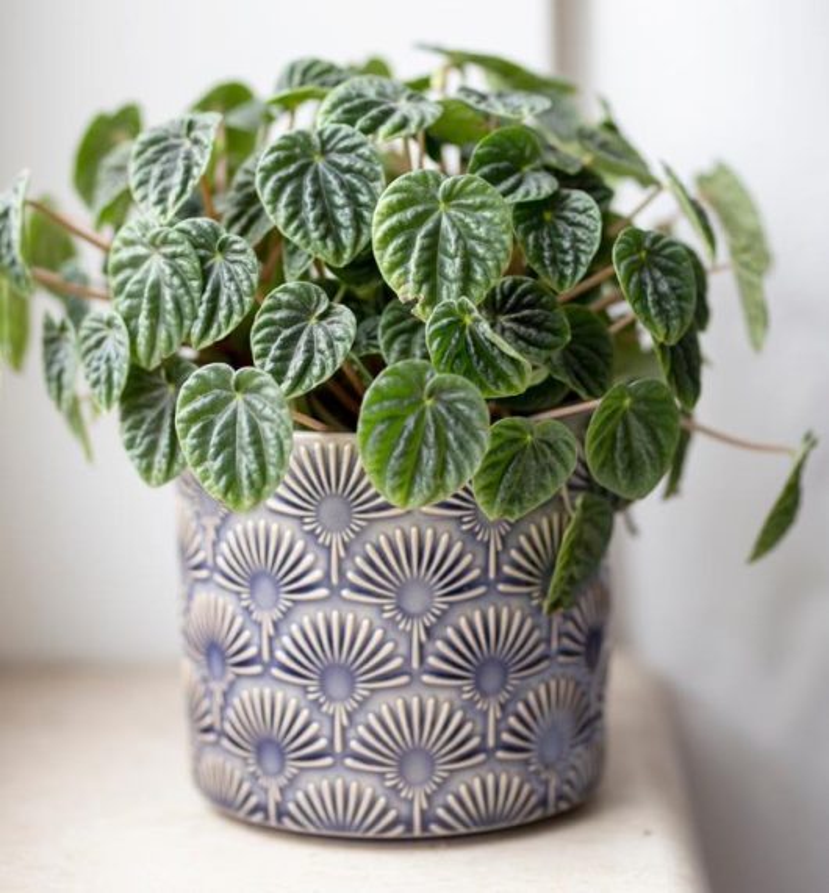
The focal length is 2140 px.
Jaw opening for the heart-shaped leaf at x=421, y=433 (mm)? Approx. 44 mm.
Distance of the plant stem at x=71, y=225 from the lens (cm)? Approx. 75.4 cm.
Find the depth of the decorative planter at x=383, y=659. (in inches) Approx. 28.4 in.
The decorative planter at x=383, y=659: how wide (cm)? Approx. 15.2 cm.
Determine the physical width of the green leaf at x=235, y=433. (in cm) Approx. 3.5 cm.
